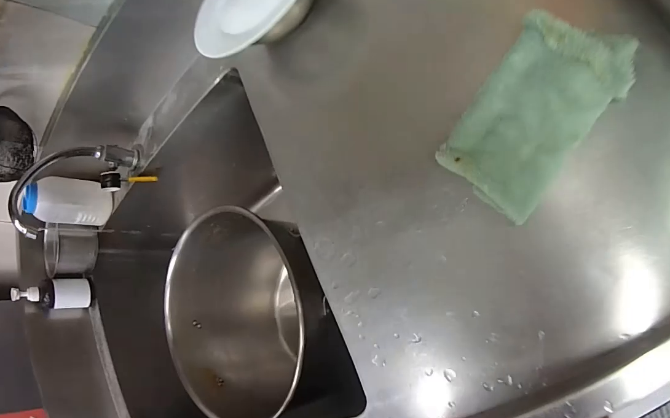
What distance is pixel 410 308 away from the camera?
33.7cm

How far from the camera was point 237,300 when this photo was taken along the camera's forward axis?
80.0cm

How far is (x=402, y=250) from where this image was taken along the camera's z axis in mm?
348

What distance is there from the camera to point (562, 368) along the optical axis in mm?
256

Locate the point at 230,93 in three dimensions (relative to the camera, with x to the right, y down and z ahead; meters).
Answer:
(-0.171, -0.192, 0.585)

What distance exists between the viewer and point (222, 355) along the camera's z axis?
28.20 inches

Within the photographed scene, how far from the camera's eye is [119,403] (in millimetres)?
667

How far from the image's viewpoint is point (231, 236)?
0.815 meters

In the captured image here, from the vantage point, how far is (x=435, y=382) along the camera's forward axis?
313 millimetres

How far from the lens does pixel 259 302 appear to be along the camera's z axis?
829 millimetres
